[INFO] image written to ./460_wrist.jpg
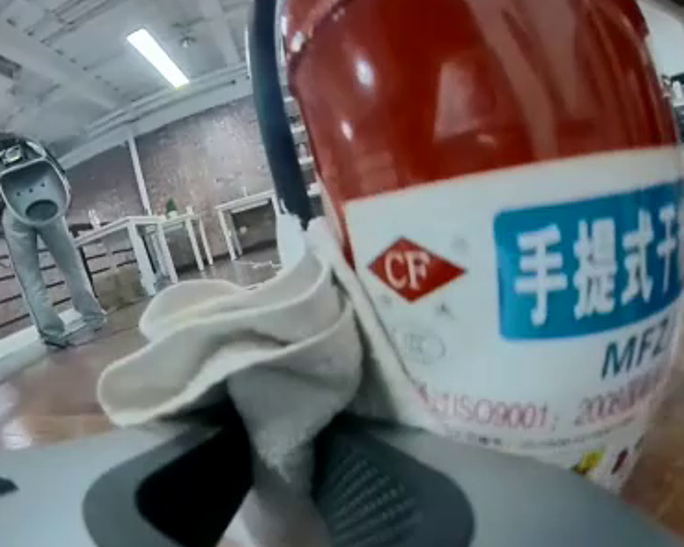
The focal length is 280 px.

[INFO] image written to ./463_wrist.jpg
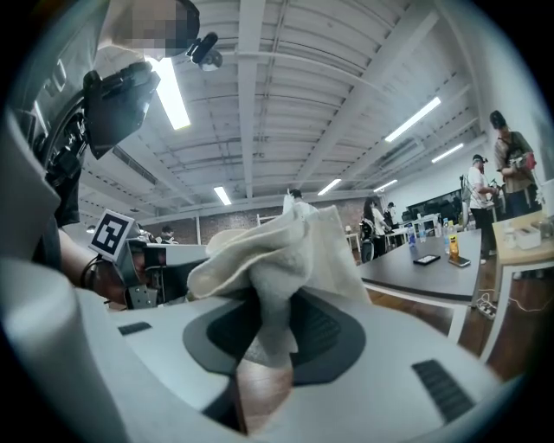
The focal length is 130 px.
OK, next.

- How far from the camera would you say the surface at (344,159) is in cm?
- 342 cm
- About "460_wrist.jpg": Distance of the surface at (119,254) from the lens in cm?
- 295 cm
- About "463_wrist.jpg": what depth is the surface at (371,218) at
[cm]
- 215 cm
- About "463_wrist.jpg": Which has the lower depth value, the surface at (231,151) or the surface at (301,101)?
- the surface at (301,101)
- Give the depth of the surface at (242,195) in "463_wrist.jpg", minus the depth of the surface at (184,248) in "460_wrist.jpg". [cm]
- 66 cm
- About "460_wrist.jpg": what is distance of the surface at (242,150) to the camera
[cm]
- 374 cm
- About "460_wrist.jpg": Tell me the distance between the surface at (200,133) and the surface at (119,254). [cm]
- 216 cm
